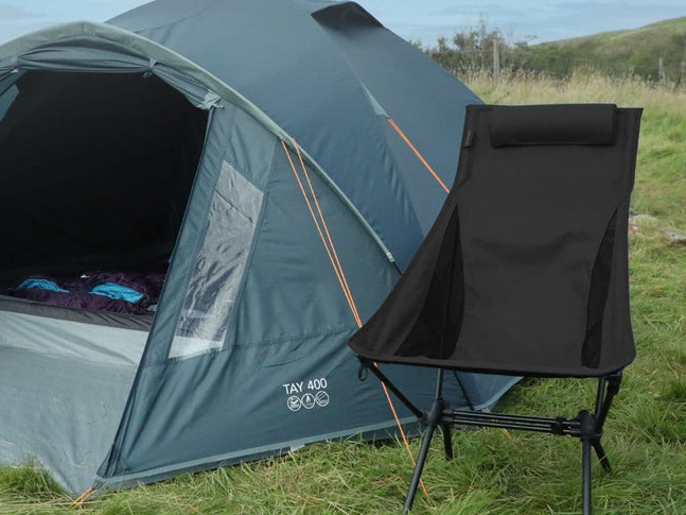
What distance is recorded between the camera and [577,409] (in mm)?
3788

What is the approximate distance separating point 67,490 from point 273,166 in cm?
121

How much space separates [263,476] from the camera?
308cm

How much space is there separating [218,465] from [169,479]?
16 centimetres

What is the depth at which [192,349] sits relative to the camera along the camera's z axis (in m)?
3.28

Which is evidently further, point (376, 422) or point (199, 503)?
point (376, 422)

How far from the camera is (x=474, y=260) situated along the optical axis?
10.8 feet

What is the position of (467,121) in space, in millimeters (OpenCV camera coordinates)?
(389, -430, 3405)

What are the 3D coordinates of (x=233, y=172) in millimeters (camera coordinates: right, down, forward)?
(-361, -279, 3472)

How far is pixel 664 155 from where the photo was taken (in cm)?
897

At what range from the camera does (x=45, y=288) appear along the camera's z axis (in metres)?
4.56

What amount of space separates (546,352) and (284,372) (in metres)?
0.82

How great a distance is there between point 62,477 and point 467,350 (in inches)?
48.4

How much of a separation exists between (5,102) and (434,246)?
2.21 metres

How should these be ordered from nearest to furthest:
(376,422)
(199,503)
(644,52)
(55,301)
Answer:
1. (199,503)
2. (376,422)
3. (55,301)
4. (644,52)

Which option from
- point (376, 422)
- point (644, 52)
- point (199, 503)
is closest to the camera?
point (199, 503)

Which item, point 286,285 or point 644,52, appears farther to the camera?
point 644,52

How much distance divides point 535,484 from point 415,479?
0.46 m

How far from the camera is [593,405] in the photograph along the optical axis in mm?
3847

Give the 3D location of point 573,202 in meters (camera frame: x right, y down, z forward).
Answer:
(0.69, -0.17, 3.27)

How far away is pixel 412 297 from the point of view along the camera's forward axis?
3057mm

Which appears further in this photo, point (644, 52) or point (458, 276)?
point (644, 52)

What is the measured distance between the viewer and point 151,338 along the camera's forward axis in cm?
319
